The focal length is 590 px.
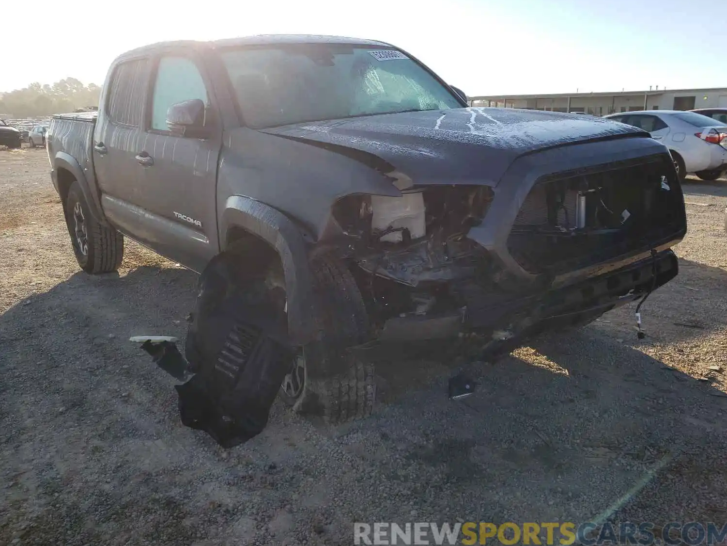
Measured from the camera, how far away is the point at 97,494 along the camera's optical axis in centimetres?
257

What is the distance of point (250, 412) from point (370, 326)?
843 millimetres

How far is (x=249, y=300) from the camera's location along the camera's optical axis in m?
3.04

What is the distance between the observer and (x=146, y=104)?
13.9 ft

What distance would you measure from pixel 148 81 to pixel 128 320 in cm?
184

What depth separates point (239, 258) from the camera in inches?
123

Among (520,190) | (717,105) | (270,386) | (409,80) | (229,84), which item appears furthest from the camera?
(717,105)

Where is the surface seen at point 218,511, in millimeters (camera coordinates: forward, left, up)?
(2453, 606, -998)

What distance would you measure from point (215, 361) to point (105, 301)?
8.81 feet

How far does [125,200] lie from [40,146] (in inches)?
1156

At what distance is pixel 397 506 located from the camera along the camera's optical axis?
2469 mm

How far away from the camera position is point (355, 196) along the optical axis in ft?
8.53

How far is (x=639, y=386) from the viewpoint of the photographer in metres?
3.45

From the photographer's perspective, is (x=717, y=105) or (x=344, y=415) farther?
(x=717, y=105)

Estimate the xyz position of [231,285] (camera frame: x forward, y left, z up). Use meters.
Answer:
(3.09, 0.70, -0.06)

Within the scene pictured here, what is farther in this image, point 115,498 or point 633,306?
point 633,306

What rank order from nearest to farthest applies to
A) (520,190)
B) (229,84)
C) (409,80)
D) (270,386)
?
(520,190) < (270,386) < (229,84) < (409,80)

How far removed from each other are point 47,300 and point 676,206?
16.3ft

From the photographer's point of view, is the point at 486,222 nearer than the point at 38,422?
Yes

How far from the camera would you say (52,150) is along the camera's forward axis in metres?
6.01

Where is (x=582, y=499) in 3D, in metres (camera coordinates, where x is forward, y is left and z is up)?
(2.48, -0.93, -0.96)

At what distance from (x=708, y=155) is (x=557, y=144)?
34.0 feet

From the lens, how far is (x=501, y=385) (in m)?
3.53
